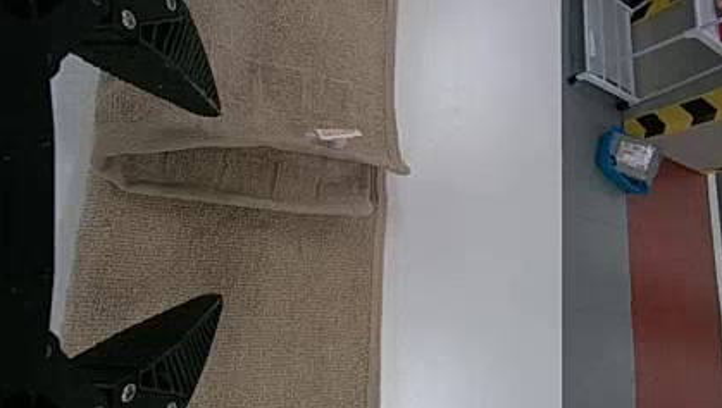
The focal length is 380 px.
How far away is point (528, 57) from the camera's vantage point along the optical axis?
1.204 ft

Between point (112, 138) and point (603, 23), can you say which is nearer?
point (112, 138)

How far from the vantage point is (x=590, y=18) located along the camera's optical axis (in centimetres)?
177.7

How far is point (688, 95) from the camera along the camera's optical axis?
1.650 meters

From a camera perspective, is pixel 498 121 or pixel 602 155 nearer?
pixel 498 121

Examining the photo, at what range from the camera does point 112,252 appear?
0.196m

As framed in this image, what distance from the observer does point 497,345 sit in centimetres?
29.4

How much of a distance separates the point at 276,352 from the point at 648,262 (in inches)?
85.85

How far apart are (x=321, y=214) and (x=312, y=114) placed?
0.224ft

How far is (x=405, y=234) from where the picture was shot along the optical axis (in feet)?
0.909

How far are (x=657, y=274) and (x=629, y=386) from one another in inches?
23.19

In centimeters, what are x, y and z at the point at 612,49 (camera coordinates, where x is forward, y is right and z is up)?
(182.3, 125.3, 77.3)

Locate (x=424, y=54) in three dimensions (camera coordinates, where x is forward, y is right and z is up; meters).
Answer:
(0.313, 0.054, 0.126)

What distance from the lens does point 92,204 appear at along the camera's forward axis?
19.6 cm

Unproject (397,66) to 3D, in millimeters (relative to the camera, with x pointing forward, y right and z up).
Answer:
(298, 29, 110)

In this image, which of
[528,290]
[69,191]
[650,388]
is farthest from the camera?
[650,388]

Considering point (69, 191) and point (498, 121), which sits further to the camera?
point (498, 121)

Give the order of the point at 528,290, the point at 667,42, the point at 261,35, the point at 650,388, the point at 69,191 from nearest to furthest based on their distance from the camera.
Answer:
the point at 69,191 < the point at 261,35 < the point at 528,290 < the point at 667,42 < the point at 650,388

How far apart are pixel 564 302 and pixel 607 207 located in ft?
1.818

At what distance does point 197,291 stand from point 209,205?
1.94 inches

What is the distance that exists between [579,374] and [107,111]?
70.47 inches

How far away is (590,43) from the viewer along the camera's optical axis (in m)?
1.739

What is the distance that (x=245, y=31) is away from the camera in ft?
0.802
